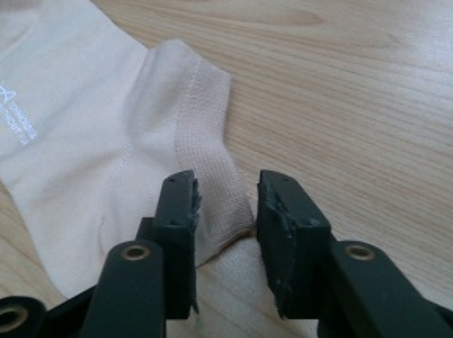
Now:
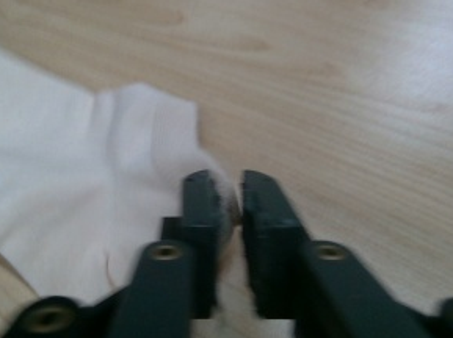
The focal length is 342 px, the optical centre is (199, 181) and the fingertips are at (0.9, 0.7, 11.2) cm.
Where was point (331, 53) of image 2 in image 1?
[396, 24]
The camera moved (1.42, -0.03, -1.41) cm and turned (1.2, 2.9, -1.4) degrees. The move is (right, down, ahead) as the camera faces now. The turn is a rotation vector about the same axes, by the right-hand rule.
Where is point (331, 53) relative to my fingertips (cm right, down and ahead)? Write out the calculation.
Match in image 1: (396, 24)
Lens distortion: small
With the camera's turn undone = (396, 24) rotated by (-1.2, -2.9, 1.4) degrees = (375, 41)
Shift in x = 375 - 331 = 44 px
Pixels from centre = 375 - 199 = 176 px
Depth = (focal length · move right - pixels from centre · move ahead) / shift = (342 · 1.42 - 176 · (-1.41)) / 44 = (485.64 - (-248.16)) / 44 = 733.8 / 44 = 16.7 cm
Right of the camera = (x - centre x) · depth / focal length = (331 - 199) · 16.7 / 342 = 6.4 cm
Down from the camera = (y - centre y) · depth / focal length = (53 - 181) · 16.7 / 342 = -6.3 cm
From the fingertips = (right, down, depth) - fingertips = (6.4, -6.3, 16.7) - (0.9, 0.7, 11.2) = (5.5, -7.0, 5.5) cm
Between the fingers? no
